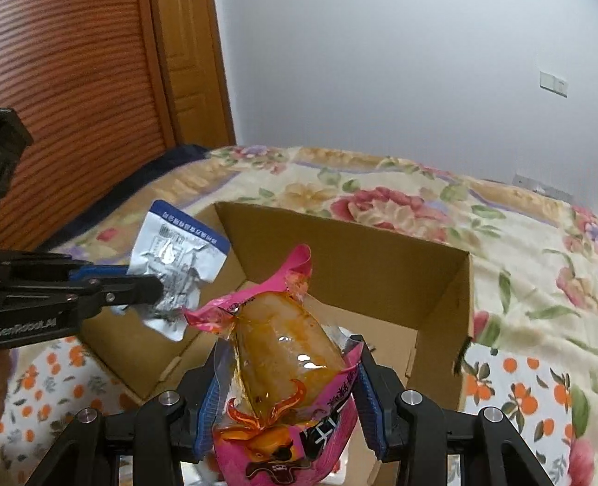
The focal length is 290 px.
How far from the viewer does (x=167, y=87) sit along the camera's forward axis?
772mm

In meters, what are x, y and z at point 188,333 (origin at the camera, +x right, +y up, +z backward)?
(-0.136, -0.109, -0.319)

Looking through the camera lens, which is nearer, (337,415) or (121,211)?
(337,415)

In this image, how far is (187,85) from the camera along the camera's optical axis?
4.734 feet

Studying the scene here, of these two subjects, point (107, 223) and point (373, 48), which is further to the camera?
point (373, 48)

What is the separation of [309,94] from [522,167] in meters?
1.294

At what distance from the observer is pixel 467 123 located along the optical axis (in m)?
1.240

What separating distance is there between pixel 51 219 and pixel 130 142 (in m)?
0.332

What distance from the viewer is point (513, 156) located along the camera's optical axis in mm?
1186

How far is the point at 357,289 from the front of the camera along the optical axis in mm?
327

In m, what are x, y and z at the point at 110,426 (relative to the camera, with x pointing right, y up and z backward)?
(-0.054, -0.051, -0.056)

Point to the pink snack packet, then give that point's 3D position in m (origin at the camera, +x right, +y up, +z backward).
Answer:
(292, 381), at (-0.002, -0.042, -0.080)

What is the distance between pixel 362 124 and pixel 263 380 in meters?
1.659

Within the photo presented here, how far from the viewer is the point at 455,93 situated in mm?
1182

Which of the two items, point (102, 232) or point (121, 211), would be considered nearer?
point (102, 232)

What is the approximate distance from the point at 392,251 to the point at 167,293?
21.3 centimetres

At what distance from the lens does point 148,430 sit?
0.055 metres

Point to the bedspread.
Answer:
[575, 334]

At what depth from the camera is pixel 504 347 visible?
0.965ft
